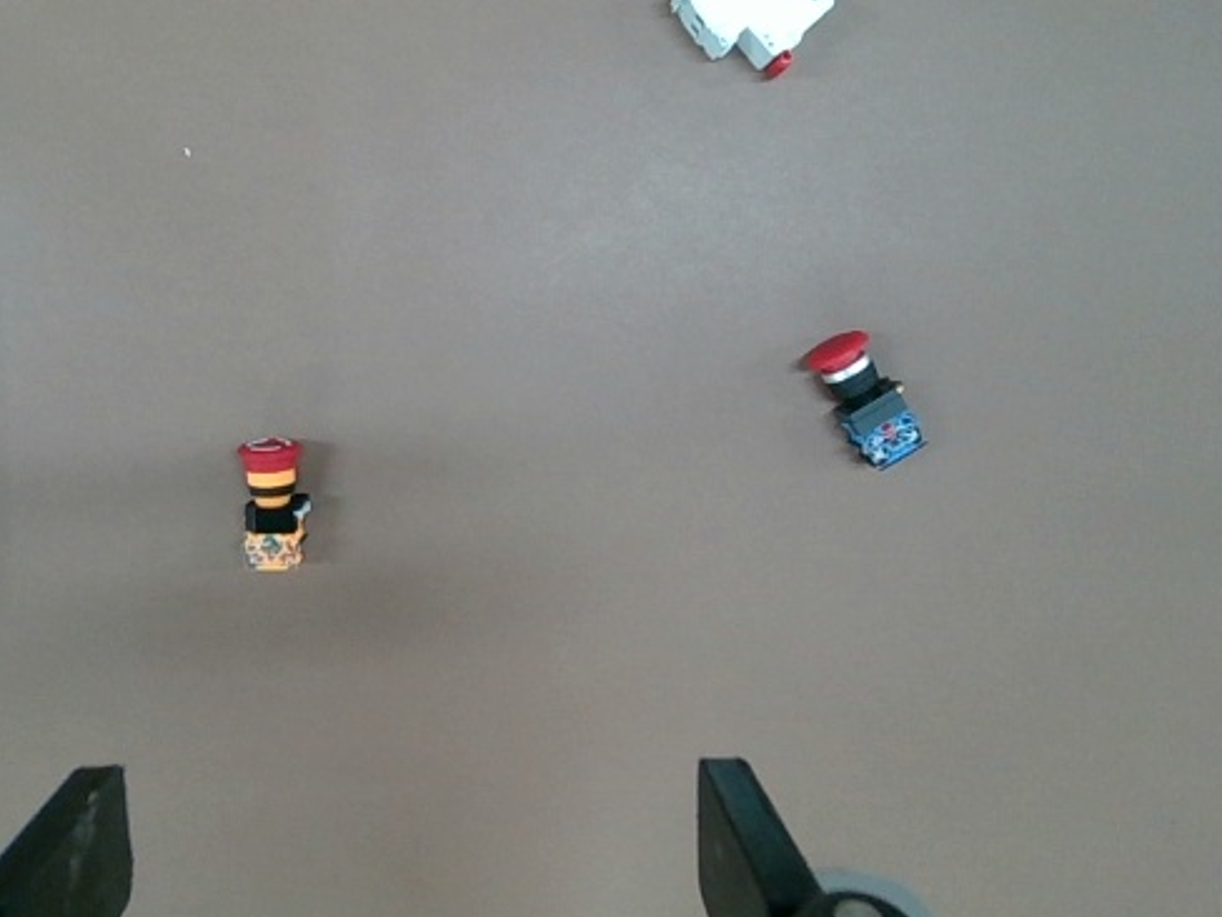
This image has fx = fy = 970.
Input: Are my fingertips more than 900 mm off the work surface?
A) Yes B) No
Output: B
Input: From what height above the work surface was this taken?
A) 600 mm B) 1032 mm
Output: A
